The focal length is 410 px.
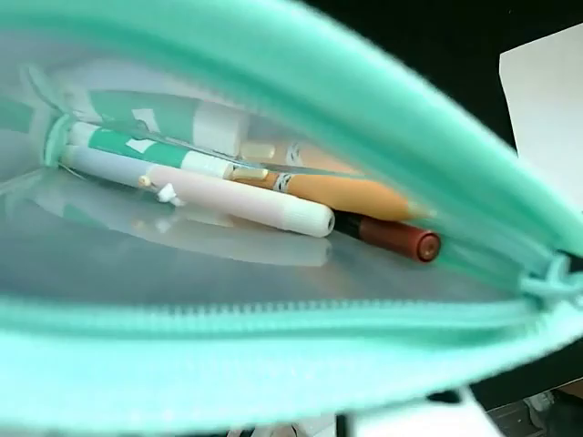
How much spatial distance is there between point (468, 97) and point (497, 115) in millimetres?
30

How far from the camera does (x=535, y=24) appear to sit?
0.400 m

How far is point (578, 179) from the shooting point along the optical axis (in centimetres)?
34.0

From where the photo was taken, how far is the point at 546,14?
1.322 feet

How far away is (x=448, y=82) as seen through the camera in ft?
1.247

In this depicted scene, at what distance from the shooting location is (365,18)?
411 mm

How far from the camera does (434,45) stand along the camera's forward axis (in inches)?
15.58

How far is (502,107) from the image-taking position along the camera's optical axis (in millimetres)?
368

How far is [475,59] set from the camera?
15.27 inches

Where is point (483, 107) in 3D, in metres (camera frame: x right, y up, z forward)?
(0.171, 0.097, 0.369)

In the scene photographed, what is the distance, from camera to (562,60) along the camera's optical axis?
383mm

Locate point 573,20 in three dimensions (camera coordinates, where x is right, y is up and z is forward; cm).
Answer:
(27.5, 19.2, 39.8)

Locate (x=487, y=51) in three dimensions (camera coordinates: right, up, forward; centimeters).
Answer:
(18.6, 15.7, 39.0)
